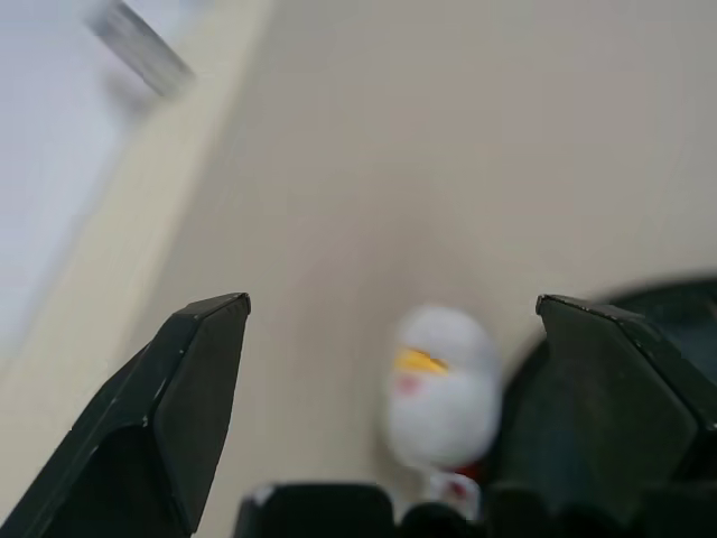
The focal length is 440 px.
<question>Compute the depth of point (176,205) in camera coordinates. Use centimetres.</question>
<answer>38.9</answer>
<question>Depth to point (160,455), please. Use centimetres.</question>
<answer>6.0</answer>
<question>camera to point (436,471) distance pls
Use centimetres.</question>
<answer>17.1</answer>
